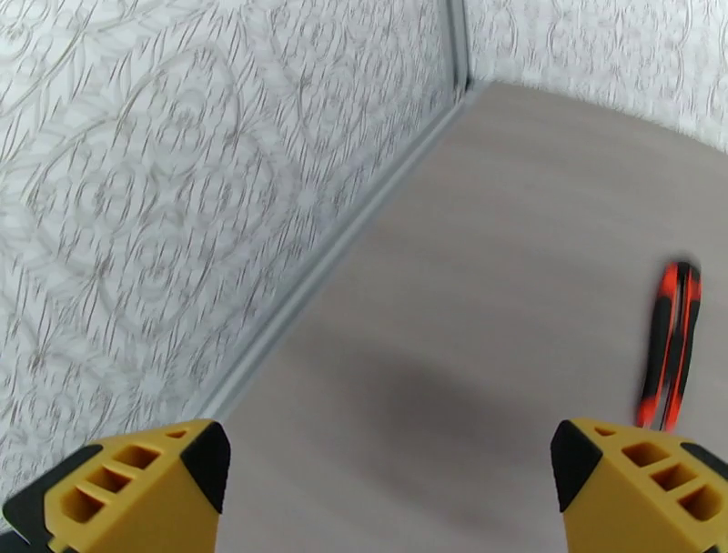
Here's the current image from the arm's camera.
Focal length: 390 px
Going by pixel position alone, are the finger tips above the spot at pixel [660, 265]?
No.
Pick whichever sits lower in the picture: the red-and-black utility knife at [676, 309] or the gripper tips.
In the picture, the gripper tips appear lower than the red-and-black utility knife at [676, 309].
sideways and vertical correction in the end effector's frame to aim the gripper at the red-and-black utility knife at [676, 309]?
It's 217mm to the right and 45mm down in the gripper's frame.
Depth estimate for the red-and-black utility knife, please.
Depth: 217mm.
